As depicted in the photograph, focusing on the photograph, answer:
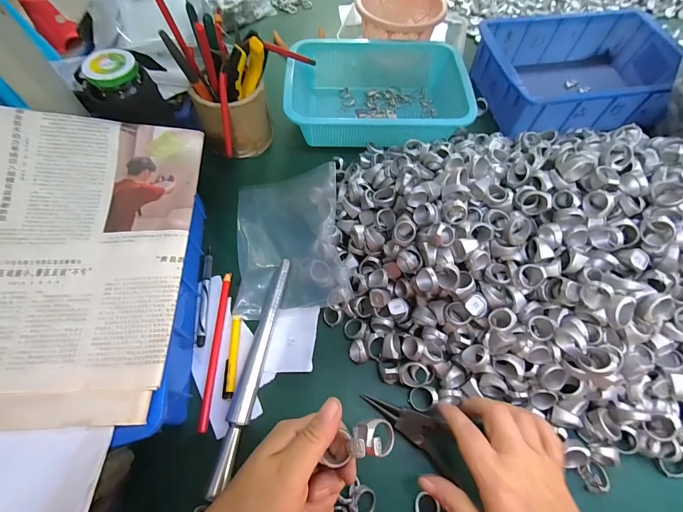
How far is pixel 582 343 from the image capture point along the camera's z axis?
0.936ft

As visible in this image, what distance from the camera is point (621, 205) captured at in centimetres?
33.0

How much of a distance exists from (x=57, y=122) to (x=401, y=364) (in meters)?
0.416

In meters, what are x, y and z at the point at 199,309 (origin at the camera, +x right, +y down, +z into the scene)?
(-0.162, 0.060, 0.371)

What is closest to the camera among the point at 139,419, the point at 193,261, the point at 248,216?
the point at 139,419

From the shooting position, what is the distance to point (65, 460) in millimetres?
231

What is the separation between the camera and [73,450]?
23.4 centimetres

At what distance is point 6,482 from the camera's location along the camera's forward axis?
22.7cm

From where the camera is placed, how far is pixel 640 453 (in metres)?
0.310

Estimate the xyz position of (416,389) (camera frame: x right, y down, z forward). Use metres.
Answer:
(0.077, 0.138, 0.338)

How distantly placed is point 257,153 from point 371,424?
0.403 meters

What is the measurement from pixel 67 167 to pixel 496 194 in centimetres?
44.2

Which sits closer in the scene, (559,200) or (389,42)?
(559,200)

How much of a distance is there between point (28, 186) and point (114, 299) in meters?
0.145

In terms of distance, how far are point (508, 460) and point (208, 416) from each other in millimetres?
266

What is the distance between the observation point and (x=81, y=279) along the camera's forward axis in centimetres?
28.3

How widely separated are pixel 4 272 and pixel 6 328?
0.161 feet

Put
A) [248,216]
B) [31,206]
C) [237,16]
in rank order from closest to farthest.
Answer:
[31,206], [248,216], [237,16]

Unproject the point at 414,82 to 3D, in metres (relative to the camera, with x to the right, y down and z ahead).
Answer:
(0.125, -0.298, 0.562)

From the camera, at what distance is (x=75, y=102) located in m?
0.341

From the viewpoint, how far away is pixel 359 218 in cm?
39.7

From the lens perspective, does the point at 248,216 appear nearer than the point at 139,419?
No

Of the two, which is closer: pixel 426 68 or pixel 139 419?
pixel 139 419
